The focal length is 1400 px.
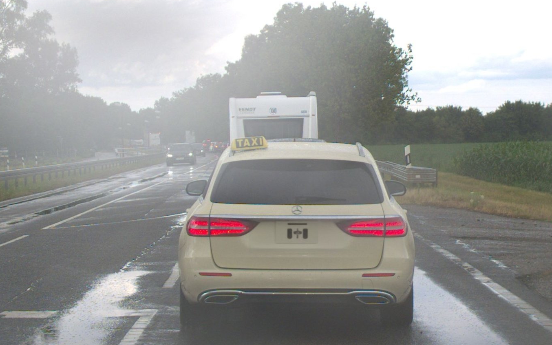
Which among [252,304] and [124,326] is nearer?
[252,304]

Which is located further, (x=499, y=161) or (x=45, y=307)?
(x=499, y=161)

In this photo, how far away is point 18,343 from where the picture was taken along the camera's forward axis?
1076 cm

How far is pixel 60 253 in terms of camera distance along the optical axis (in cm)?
1915

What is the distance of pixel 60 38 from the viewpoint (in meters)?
61.8

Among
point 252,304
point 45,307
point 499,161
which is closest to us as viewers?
point 252,304

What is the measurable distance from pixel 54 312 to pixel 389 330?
3.67 metres

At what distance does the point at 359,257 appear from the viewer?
10.0 metres

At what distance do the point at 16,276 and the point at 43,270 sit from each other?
54cm

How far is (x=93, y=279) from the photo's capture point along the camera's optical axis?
50.9 feet

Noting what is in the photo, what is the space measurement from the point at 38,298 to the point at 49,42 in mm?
48591

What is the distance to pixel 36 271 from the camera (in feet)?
53.6

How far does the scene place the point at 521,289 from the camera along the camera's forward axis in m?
14.2

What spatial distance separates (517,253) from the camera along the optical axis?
61.6 ft

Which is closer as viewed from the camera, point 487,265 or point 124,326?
point 124,326

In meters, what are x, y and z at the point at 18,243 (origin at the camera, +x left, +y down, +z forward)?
(3.91, 1.08, 21.21)

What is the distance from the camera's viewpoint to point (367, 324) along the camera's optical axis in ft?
32.8

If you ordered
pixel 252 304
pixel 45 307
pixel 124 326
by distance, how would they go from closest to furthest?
pixel 252 304 → pixel 124 326 → pixel 45 307

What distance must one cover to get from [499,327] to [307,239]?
2.11 meters

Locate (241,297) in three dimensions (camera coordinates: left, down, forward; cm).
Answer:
(25, 88, 1001)

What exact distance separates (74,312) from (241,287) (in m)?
3.04

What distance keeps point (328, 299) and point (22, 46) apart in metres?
55.4

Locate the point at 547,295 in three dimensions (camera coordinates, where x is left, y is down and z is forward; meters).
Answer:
(-2.76, 1.24, 14.19)
